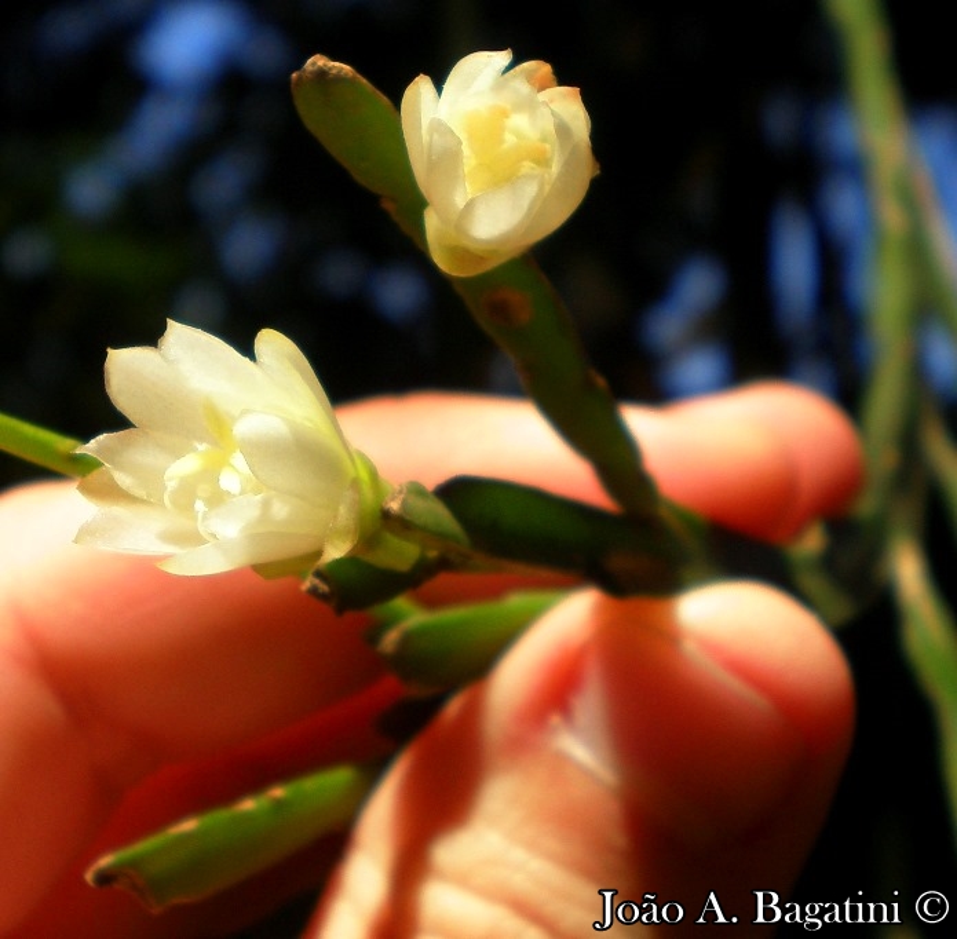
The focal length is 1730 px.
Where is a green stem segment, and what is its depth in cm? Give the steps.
Pixel: (482, 295)
Edge pixels: (309, 64), (656, 510)
Span in pixels = √((656 - 309)² + (510 - 64)²) = 565 px
Real span ≈ 3.7 cm
Distance from the camera = focal length × real span / span in pixels = 1730 × 3.7 / 565 = 11.3 cm
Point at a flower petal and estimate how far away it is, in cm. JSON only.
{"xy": [238, 554], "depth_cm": 10.3}
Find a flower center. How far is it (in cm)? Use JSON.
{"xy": [207, 481], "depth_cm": 10.9}
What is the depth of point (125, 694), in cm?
16.9
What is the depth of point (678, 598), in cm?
13.9
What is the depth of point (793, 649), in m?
0.14
